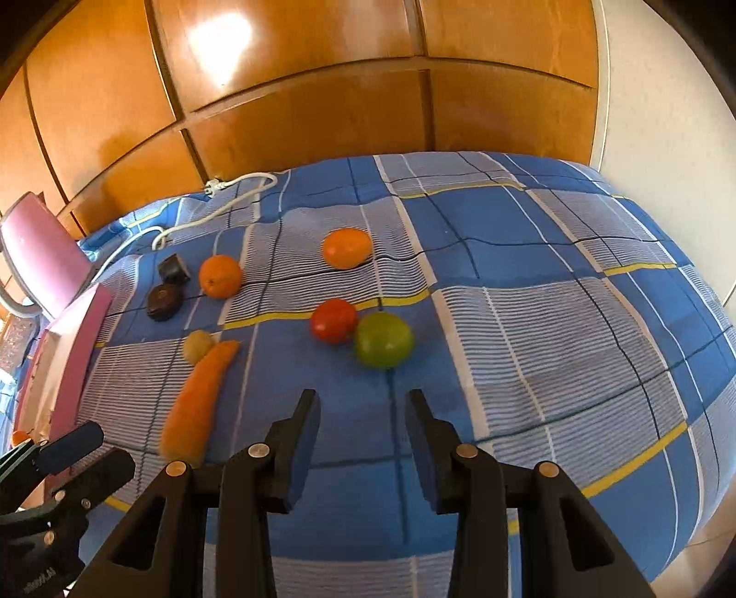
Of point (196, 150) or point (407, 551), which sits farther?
point (196, 150)

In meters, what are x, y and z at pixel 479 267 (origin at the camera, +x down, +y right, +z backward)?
(-0.040, 0.089, -0.199)

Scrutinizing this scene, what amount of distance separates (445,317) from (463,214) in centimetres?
13.5

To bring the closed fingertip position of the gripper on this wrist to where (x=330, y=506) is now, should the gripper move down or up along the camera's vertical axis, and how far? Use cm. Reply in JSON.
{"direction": "down", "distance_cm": 5.1}

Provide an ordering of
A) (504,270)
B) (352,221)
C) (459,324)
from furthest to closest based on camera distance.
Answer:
(352,221), (504,270), (459,324)

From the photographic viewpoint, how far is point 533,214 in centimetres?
24.7

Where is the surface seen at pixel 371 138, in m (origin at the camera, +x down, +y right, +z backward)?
(-0.294, 0.017, -0.389)

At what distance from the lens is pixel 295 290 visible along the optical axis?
0.223 meters

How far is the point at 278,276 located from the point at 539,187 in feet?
1.110

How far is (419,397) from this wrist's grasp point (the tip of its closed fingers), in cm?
3.1

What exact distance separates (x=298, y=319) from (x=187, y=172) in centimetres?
41.1

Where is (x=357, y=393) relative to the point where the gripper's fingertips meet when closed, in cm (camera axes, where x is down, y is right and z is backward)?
(0.4, -0.3, -2.5)

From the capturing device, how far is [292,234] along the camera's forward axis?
0.896 ft

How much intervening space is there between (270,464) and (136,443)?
162 millimetres

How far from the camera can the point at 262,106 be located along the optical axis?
1.066ft

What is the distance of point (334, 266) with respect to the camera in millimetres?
224

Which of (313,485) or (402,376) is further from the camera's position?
(402,376)

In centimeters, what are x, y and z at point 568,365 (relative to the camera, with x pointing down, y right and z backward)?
(2.8, 12.9, -13.9)

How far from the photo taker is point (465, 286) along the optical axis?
0.616 feet

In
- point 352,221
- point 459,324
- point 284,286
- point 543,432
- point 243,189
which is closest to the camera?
point 543,432

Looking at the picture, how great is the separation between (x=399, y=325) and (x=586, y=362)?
0.127 metres

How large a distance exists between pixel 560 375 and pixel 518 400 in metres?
0.037

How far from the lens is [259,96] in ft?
1.021

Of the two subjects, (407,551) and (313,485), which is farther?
(313,485)

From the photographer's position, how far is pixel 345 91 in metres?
0.324

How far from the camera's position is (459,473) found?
7.0cm

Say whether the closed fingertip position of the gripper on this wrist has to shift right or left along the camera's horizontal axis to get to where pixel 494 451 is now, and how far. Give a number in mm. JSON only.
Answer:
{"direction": "right", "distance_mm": 63}
